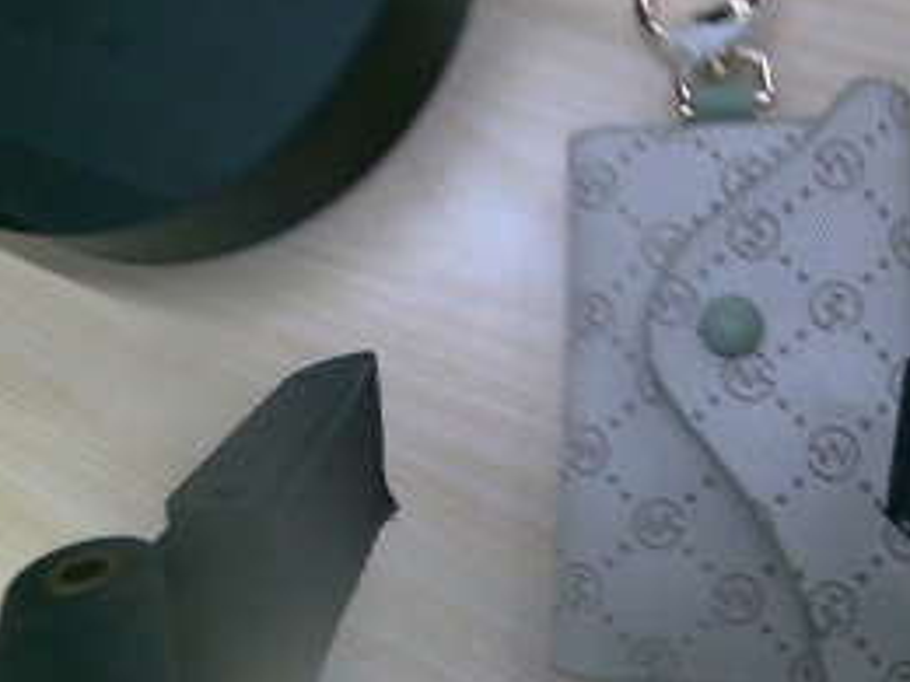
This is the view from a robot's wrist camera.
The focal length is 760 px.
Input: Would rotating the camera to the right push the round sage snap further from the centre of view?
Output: No.
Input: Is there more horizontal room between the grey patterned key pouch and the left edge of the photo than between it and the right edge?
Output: Yes.
